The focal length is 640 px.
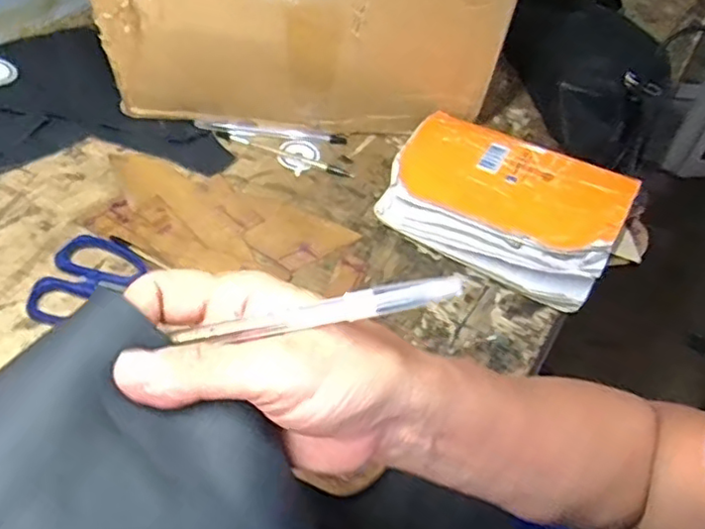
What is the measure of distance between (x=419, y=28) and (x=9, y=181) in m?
0.382

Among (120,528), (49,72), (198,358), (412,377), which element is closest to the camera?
(120,528)

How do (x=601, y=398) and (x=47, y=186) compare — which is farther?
(x=47, y=186)

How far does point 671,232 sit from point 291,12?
142.1cm

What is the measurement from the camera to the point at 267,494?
21.7 centimetres

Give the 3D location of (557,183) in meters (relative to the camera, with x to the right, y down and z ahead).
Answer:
(0.176, -0.069, 0.536)

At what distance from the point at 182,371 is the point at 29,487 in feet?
0.174

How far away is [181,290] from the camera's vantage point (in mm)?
237

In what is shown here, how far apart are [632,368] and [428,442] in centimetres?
135.0

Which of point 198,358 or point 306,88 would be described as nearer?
point 198,358

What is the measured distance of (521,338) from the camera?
0.513 metres

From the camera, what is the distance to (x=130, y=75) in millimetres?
580

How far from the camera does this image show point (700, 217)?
5.401 feet

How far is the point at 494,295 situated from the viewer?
21.09 inches

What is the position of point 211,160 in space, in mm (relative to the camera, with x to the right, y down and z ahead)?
(-132, -97, 605)

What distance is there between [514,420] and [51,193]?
1.528ft

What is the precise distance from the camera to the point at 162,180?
58.4cm

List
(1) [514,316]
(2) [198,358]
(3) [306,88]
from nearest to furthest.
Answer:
1. (2) [198,358]
2. (1) [514,316]
3. (3) [306,88]

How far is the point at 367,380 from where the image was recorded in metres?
0.225

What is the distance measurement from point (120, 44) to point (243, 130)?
0.131 m

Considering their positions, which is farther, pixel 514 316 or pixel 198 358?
pixel 514 316

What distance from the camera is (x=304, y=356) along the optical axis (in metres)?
0.216

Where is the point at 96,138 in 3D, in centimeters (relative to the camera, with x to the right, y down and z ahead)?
(-24.1, -11.9, 61.1)
